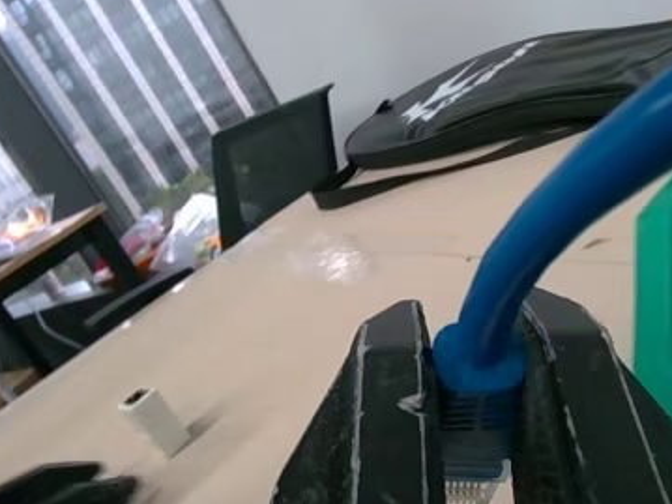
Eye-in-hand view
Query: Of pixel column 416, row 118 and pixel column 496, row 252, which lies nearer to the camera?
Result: Pixel column 496, row 252.
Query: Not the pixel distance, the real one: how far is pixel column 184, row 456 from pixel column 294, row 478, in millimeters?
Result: Approx. 321 millimetres.
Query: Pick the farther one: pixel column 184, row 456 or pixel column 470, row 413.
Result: Pixel column 184, row 456.
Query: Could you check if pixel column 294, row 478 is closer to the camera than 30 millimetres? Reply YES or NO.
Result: NO.
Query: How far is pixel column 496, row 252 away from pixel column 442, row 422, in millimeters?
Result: Approx. 24 millimetres.
